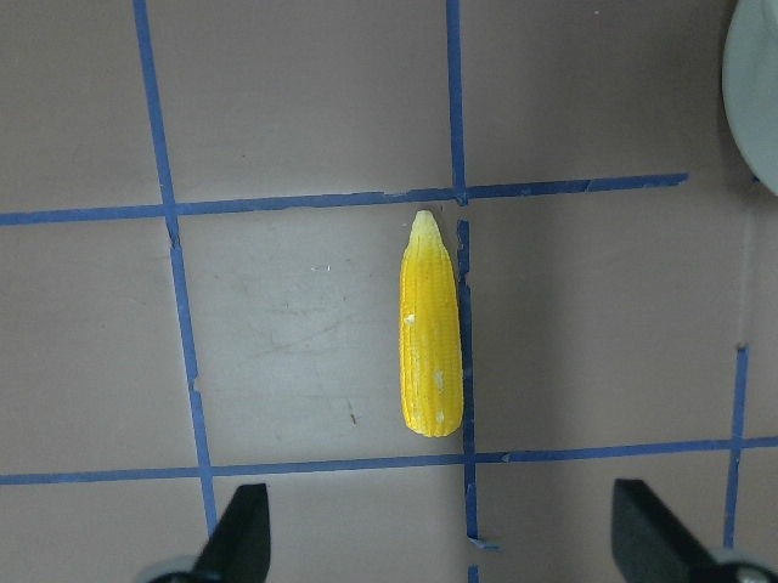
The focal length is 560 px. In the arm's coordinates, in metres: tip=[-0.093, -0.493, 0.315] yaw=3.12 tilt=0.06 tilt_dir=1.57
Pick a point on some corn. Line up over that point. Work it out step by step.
Corn: pixel (432, 329)
Going straight down, the gripper lands at: (410, 307)
Error right in the image ≈ 0.016 m
Error up in the image ≈ -0.018 m
Image right, in the arm's axes = (cos(yaw), sin(yaw)) = (cos(3.12), sin(3.12)) = (-1.000, 0.022)
Image up, in the arm's axes = (-sin(yaw), cos(yaw)) = (-0.022, -1.000)
Move = error right × image right + error up × image up = 0.016 × (-1.000, 0.022) + (-0.018) × (-0.022, -1.000) = (-0.016, 0.018) m
Goal = tip + move = (-0.093, -0.493) + (-0.016, 0.018) = (-0.109, -0.475) m
Distance to move = √((-0.016)² + 0.018²) = 0.024 m
Lined up to begin with (within 0.02 m)? 0.024 ≥ 0.02, so no
